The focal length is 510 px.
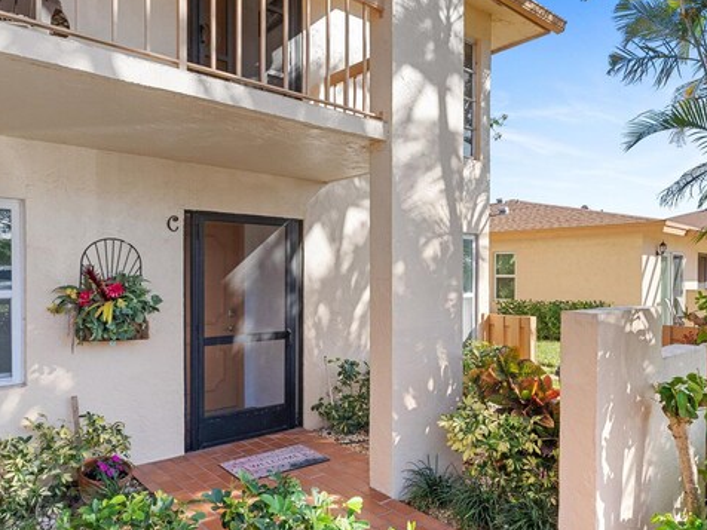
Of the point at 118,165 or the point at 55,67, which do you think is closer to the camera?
the point at 55,67

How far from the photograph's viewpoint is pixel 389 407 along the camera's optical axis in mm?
4221

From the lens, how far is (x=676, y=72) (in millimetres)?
8271

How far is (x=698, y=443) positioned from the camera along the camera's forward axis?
11.4ft

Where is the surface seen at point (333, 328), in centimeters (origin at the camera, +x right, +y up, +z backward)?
(-24, -79, -633)

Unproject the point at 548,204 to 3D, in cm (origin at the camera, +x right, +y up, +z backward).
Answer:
(732, 227, -1880)

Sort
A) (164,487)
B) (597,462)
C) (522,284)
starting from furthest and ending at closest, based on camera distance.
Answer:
(522,284), (164,487), (597,462)

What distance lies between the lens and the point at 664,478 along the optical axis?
325cm

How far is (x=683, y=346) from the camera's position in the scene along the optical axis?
3.50 meters

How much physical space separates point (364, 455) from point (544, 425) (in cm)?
210

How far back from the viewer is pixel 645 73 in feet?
27.9

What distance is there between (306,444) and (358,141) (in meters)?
3.22

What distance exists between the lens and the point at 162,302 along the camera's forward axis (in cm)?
518

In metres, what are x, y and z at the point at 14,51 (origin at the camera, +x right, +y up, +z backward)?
(-1.80, 1.13, -2.91)

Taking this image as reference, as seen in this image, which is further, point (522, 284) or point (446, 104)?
point (522, 284)

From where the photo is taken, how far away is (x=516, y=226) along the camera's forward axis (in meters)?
15.6

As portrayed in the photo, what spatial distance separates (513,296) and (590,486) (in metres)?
13.7

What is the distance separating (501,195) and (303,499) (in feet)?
72.7

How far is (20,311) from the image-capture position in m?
4.51

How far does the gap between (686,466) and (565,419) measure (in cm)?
75

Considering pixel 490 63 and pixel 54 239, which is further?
pixel 490 63

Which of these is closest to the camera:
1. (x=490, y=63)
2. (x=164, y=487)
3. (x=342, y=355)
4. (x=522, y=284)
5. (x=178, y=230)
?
(x=164, y=487)

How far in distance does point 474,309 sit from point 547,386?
13.1 feet
